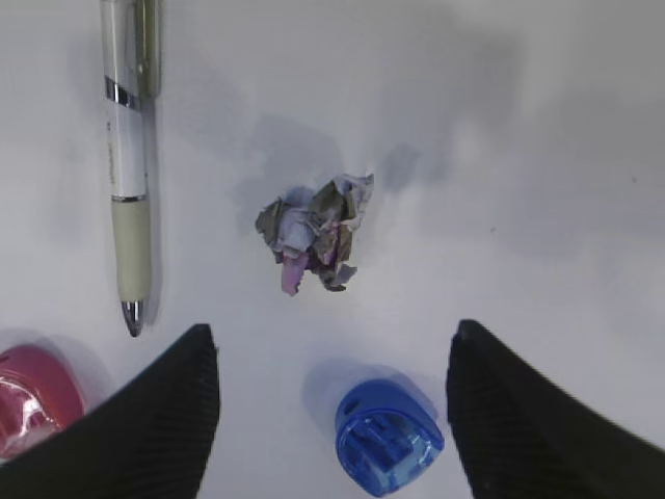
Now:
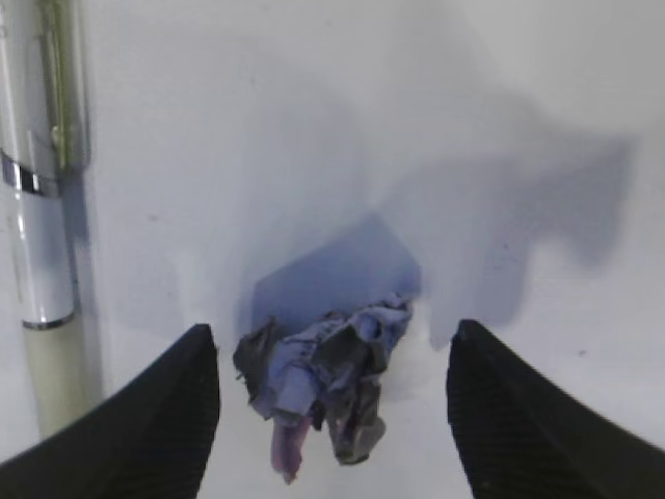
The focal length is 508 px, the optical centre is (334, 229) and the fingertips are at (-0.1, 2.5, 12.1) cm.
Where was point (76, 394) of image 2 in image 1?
[144, 248]
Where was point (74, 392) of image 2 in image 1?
[142, 247]
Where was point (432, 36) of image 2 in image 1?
out of view
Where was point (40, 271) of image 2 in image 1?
[126, 160]
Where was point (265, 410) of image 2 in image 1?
[277, 248]
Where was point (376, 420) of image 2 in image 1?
[350, 259]
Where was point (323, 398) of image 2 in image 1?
[315, 245]
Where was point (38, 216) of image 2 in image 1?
[127, 122]
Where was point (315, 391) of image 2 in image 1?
[310, 240]
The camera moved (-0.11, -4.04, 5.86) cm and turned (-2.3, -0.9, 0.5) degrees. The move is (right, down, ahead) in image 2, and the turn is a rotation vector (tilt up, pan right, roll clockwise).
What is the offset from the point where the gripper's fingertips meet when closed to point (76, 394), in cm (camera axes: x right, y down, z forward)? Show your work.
Match in image 1: (144, 248)
Lens distortion: small
Corrected for the turn = (144, 248) rotated by (2.3, 0.9, -0.5) degrees = (153, 229)
Disparity in y = 229 - 394 = -165 px
Pixels from centre = 229 - 229 = 0 px
Depth = (focal length × move down - pixels from centre × move ahead) / disparity = (508 × (-4.04) - 0 × 5.86) / (-165) = (-2052.32 - 0) / (-165) = -2052.32 / (-165) = 12.4 cm
Right of the camera = (x - centre x) × depth / focal length = (76 - 334) × 12.4 / 508 = -6.3 cm
Down from the camera = (y - centre y) × depth / focal length = (394 - 229) × 12.4 / 508 = 4.0 cm
From the fingertips = (right, down, depth) - fingertips = (-6.3, 4.0, 12.4) - (-0.1, 2.5, 12.1) = (-6.2, 1.5, 0.3) cm
Between the fingers? no
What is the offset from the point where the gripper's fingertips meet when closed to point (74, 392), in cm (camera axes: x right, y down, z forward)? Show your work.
Match in image 1: (142, 247)
Lens distortion: small
Corrected for the turn = (142, 247) rotated by (2.3, 0.9, -0.5) degrees = (151, 228)
Disparity in y = 228 - 392 = -164 px
Pixels from centre = 228 - 229 = -1 px
Depth = (focal length × move down - pixels from centre × move ahead) / disparity = (508 × (-4.04) - (-1) × 5.86) / (-164) = (-2052.32 - (-5.86)) / (-164) = -2046.46 / (-164) = 12.5 cm
Right of the camera = (x - centre x) × depth / focal length = (74 - 334) × 12.5 / 508 = -6.4 cm
Down from the camera = (y - centre y) × depth / focal length = (392 - 229) × 12.5 / 508 = 4.0 cm
From the fingertips = (right, down, depth) - fingertips = (-6.4, 4.0, 12.5) - (-0.1, 2.5, 12.1) = (-6.3, 1.5, 0.4) cm
Between the fingers? no
